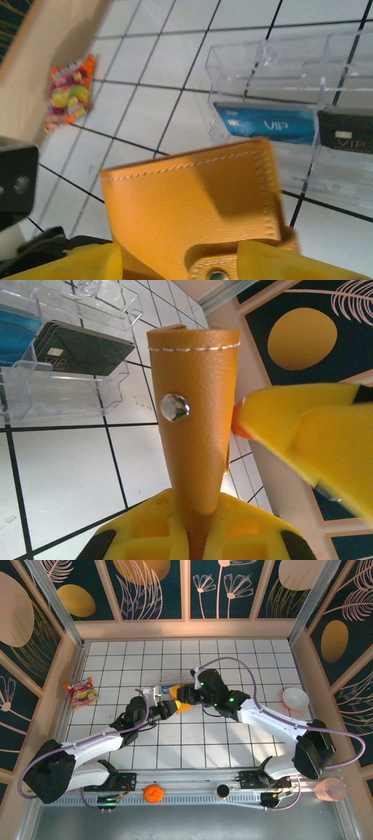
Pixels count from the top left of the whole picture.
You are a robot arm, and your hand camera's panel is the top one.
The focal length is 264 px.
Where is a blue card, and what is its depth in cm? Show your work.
Position in the image: (266, 122)
Opposite edges: (222, 120), (314, 127)
Apparent size = sqrt((314 - 222)^2 + (127 - 120)^2) = 92 px
Actual size: about 8.6 cm
Distance = focal length * actual size / apparent size = 264 * 8.6 / 92 = 24.7 cm
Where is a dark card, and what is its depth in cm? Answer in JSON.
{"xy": [352, 138], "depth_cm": 20.6}
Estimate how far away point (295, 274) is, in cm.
7.0
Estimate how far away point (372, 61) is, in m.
0.26
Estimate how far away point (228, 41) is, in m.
0.37
